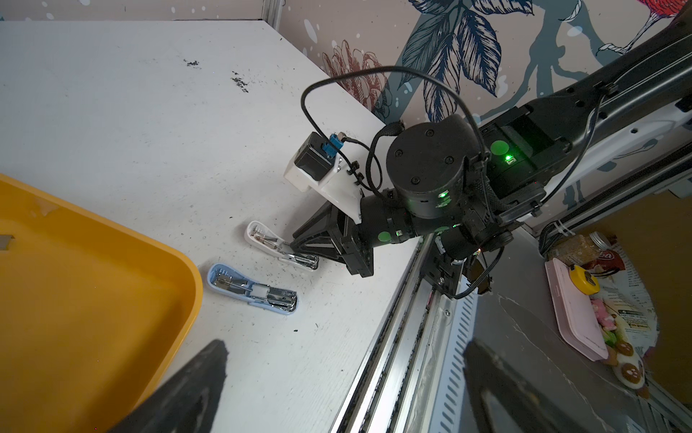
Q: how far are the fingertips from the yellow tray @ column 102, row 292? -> The gap is 0.286 m.
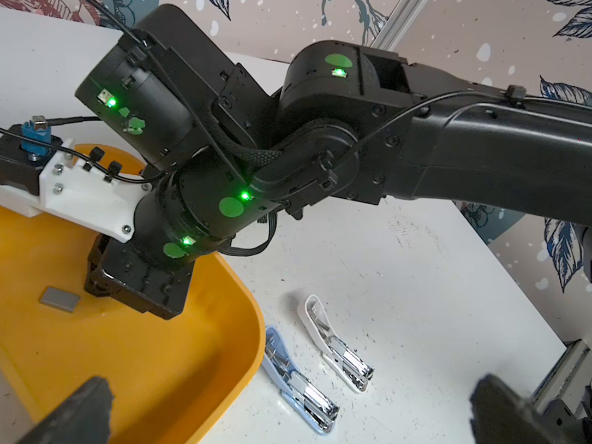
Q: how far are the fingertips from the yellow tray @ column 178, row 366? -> The gap is 0.267 m.
